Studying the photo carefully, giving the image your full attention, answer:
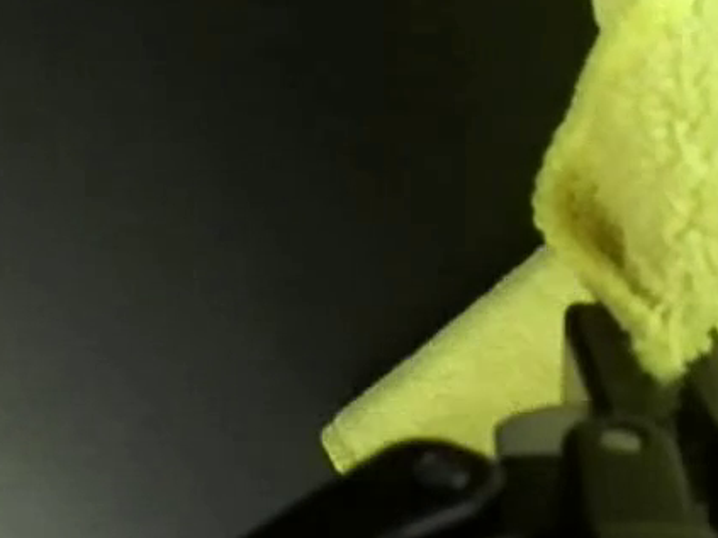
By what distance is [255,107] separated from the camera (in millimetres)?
277

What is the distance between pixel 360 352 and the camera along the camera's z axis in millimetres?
287

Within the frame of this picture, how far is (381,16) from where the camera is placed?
0.273m

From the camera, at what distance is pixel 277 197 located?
0.923 ft

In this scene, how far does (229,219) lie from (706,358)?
15.1 centimetres

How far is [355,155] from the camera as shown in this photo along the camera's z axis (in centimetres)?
27.9

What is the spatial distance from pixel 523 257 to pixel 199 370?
0.079m

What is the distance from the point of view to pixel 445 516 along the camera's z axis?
0.116 m

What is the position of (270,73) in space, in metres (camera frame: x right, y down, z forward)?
(-0.019, -0.043, 0.276)

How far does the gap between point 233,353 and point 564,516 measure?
178 mm

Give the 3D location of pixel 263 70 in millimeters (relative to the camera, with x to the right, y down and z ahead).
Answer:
(-21, -44, 275)

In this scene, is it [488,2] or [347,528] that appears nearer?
[347,528]

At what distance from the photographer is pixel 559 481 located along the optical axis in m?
0.125

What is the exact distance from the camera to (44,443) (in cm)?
29.4

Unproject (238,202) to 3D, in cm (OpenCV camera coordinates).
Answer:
(-2.7, -1.5, 28.2)

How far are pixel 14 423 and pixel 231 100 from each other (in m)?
0.090

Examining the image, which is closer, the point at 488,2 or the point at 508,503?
the point at 508,503

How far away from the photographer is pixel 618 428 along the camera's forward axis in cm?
13.0

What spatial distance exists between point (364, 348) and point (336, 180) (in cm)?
3.9

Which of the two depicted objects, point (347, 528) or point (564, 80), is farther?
point (564, 80)

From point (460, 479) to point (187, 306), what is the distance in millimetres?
173
